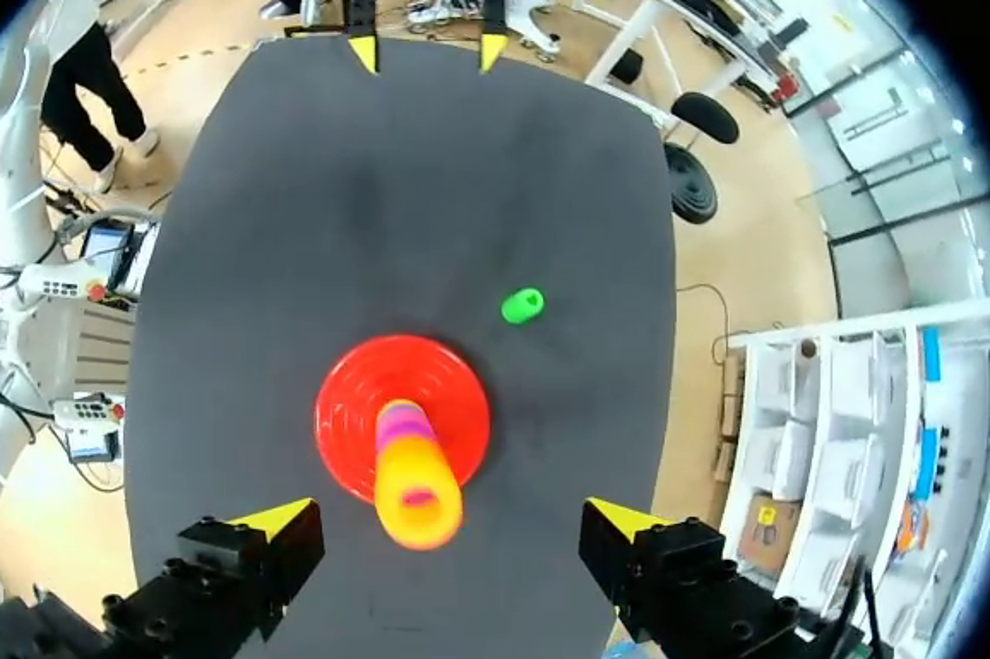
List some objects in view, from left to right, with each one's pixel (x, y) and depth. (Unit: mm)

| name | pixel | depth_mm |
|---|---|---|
| red plate | [377, 372] | 330 |
| green cylinder | [524, 305] | 332 |
| black wheel | [694, 197] | 882 |
| cardboard box | [727, 451] | 1257 |
| cardboard box | [732, 404] | 1264 |
| cardboard box | [733, 363] | 1277 |

